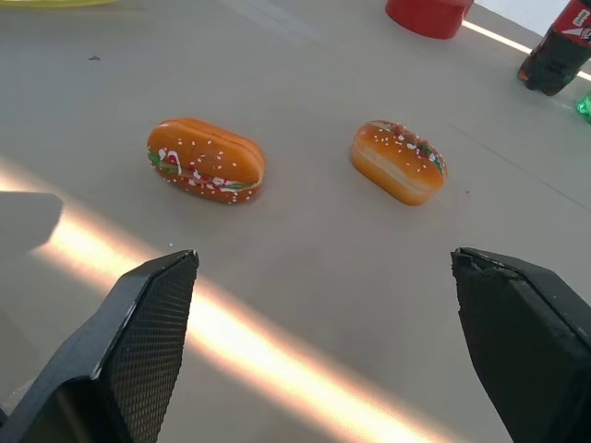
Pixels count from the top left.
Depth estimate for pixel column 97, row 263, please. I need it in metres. 0.203 m
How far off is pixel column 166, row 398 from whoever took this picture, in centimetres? 7.7 cm
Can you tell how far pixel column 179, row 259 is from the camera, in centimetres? 9.1 cm
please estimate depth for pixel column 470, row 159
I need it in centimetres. 35.0 cm
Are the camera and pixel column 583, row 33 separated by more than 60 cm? no
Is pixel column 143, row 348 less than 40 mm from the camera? no
